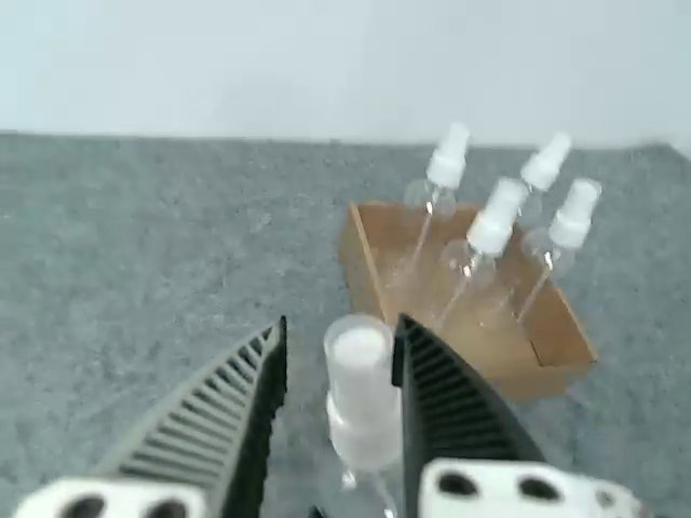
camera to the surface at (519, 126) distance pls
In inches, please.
Around 20.9 in.
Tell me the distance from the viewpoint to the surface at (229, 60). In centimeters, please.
Its depth is about 39.8 cm.
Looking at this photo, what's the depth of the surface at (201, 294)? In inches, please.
It's about 13.0 in away.
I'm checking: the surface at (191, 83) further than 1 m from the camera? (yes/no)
no
